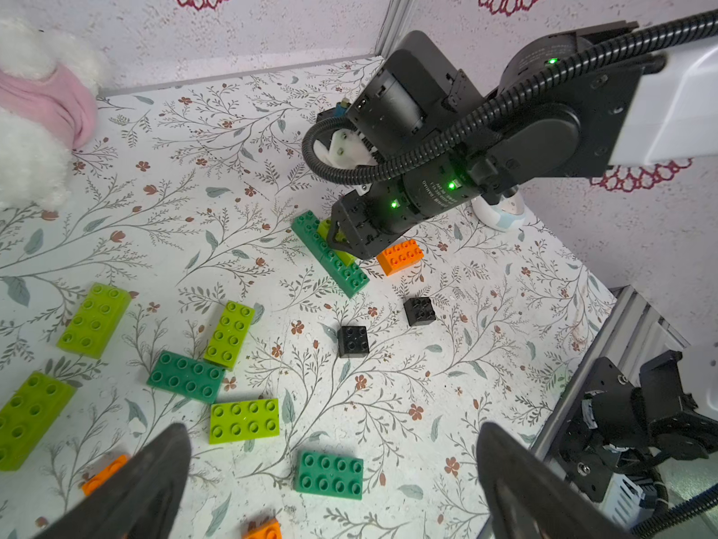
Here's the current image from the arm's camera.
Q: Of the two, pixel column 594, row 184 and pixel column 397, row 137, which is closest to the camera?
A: Pixel column 397, row 137.
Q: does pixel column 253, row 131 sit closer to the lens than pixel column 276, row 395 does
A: No.
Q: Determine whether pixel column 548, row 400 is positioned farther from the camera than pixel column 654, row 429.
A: Yes.
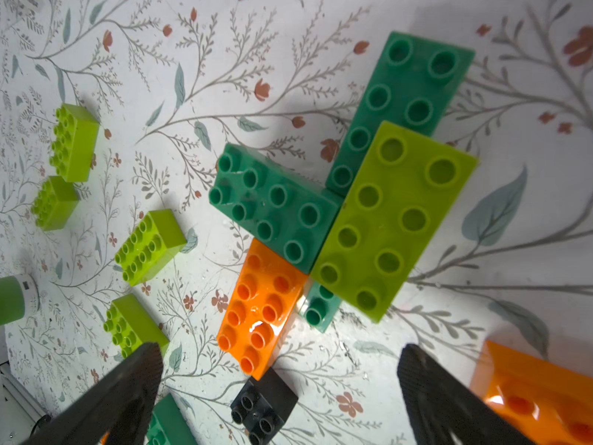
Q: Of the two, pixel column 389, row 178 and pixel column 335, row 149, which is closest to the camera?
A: Pixel column 389, row 178.
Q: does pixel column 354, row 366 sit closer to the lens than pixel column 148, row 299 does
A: Yes.
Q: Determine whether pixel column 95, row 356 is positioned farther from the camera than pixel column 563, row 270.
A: Yes.
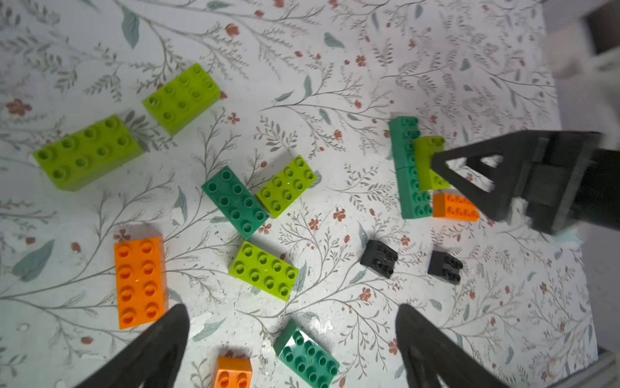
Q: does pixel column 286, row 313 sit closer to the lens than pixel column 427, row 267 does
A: Yes.
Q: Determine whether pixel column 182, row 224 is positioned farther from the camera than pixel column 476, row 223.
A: No.
